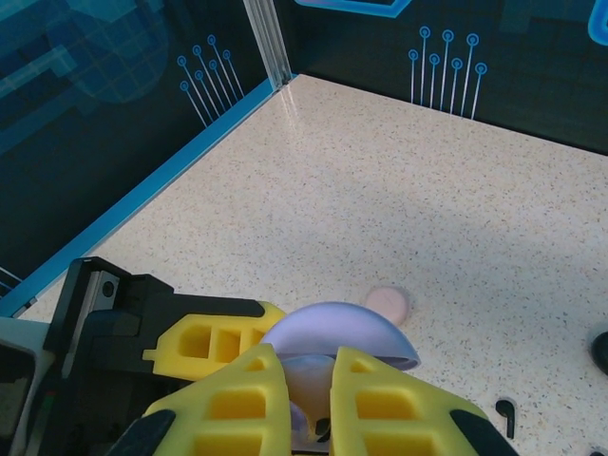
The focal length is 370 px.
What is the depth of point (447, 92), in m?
0.599
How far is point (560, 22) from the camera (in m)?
0.436
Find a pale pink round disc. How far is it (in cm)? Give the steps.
Location: (389, 302)
Opposite edges: (371, 290), (406, 313)
Size in the image = sqrt((406 - 371)**2 + (313 - 290)**2) = 42 px
Actual size ~ 4.8 cm
Depth = focal length * actual size / size in the image = 370 * 4.8 / 42 = 42.3 cm
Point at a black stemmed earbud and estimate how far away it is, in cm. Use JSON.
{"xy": [504, 409], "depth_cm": 34.8}
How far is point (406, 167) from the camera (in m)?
0.568
